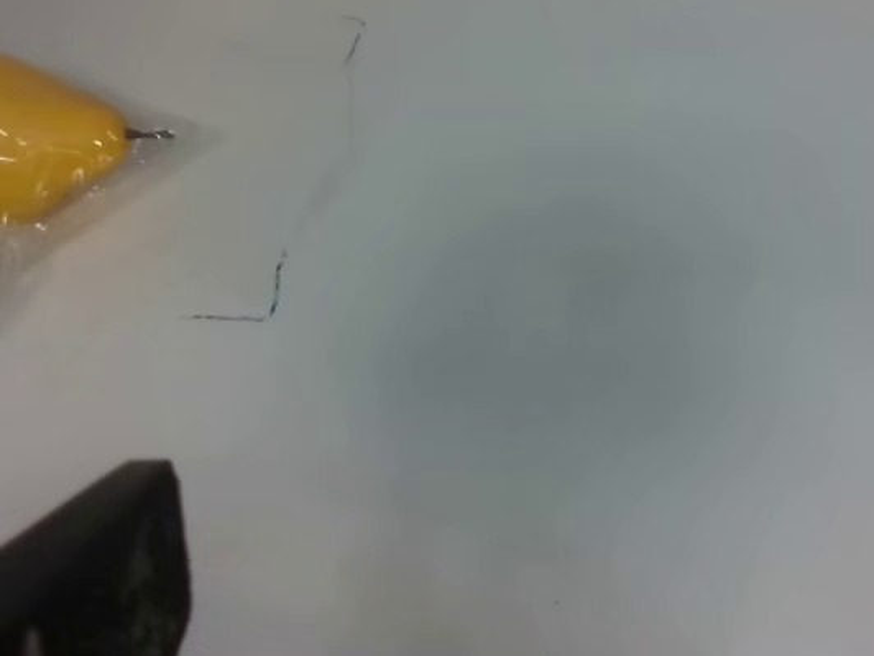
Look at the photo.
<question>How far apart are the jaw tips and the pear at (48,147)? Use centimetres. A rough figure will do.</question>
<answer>43</answer>
